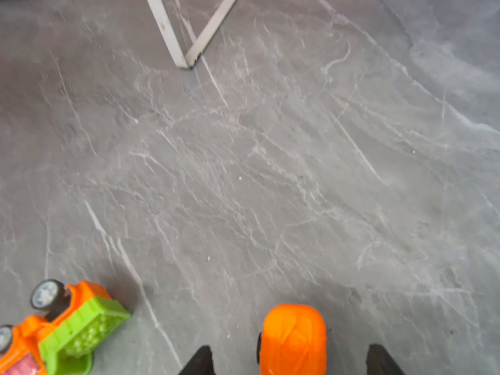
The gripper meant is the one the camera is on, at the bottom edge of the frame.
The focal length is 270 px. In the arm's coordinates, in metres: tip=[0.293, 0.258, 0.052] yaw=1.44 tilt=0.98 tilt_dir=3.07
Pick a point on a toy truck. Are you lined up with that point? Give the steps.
Toy truck: at (45, 348)
Spot straight below the gripper: (294, 361)
Offset right in the image ≈ -0.108 m
Offset up in the image ≈ 0.004 m
Image right, in the arm's axes = (cos(yaw), sin(yaw)) = (cos(1.44), sin(1.44)) = (0.130, 0.991)
Image up, in the arm's axes = (-sin(yaw), cos(yaw)) = (-0.991, 0.130)
Move = offset right × image right + offset up × image up = -0.108 × (0.130, 0.991) + 0.004 × (-0.991, 0.130) = (-0.018, -0.107) m
Goal = tip + move = (0.293, 0.258) + (-0.018, -0.107) = (0.275, 0.151) m
Distance to move = √((-0.018)² + (-0.107)²) = 0.109 m
Lined up (within 0.02 m)? 0.109 ≥ 0.02, so no
